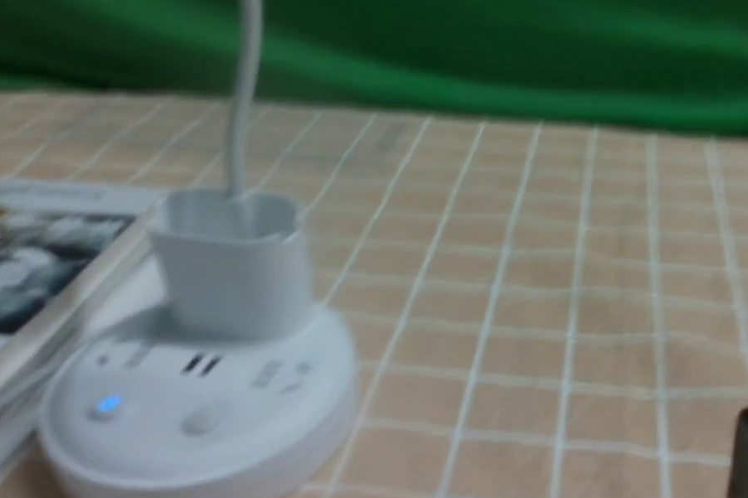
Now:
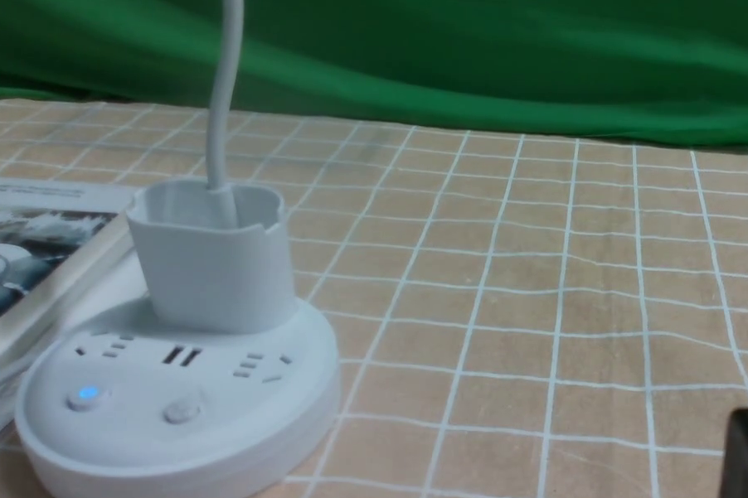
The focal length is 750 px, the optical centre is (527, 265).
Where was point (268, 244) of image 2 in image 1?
[285, 253]
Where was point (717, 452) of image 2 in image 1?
[727, 458]
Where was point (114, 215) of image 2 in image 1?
[133, 219]
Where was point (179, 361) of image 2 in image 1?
[199, 370]
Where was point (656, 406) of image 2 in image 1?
[669, 410]
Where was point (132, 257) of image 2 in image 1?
[150, 260]
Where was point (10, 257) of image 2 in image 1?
[33, 262]
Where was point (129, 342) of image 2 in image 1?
[150, 350]
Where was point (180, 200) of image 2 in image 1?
[200, 210]
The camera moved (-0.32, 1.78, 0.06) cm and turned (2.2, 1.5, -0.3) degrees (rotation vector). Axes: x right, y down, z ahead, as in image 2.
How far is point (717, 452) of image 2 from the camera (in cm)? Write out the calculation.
Match in image 1: (727, 458)
Lens distortion: small
Corrected for the turn = (727, 458) rotated by (-2.2, -1.5, 0.3) degrees = (707, 489)
Parallax in y = 489 − 452 = 37 px
Pixels from centre = 489 − 265 = 224 px
Depth = (focal length × move down − pixels from centre × move ahead) / parallax = (750 × 1.78 − 224 × 0.06) / 37 = (1335 − 13.44) / 37 = 1321.56 / 37 = 35.7 cm
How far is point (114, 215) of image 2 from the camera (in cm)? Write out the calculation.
Match in image 1: (133, 219)
Lens distortion: small
Corrected for the turn = (133, 219) rotated by (-2.2, -1.5, 0.3) degrees = (108, 245)
Parallax in y = 245 − 215 = 30 px
Pixels from centre = 245 − 265 = -20 px
Depth = (focal length × move down − pixels from centre × move ahead) / parallax = (750 × 1.78 − (-20) × 0.06) / 30 = (1335 − (-1.2)) / 30 = 1336.2 / 30 = 44.5 cm
